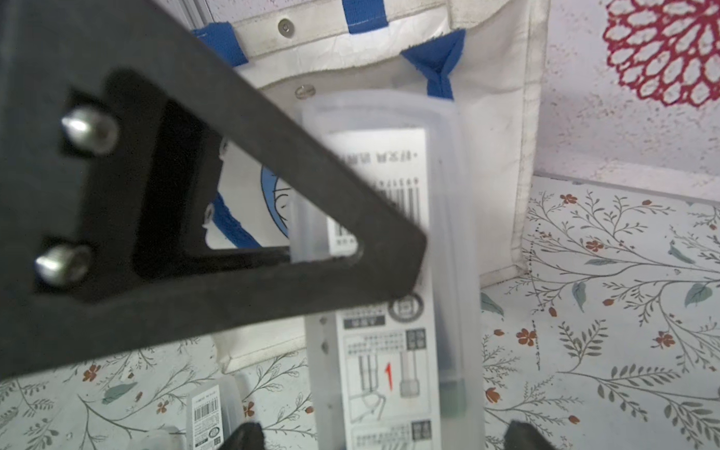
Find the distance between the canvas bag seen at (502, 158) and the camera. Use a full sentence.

The depth of the canvas bag seen at (502, 158) is 0.282 meters.

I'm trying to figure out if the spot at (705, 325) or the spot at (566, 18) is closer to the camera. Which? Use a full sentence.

The spot at (705, 325) and the spot at (566, 18) differ in depth, and the closer of them is the spot at (705, 325).

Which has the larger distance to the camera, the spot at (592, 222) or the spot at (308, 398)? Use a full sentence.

Measured from the camera, the farther of the spot at (592, 222) and the spot at (308, 398) is the spot at (592, 222).

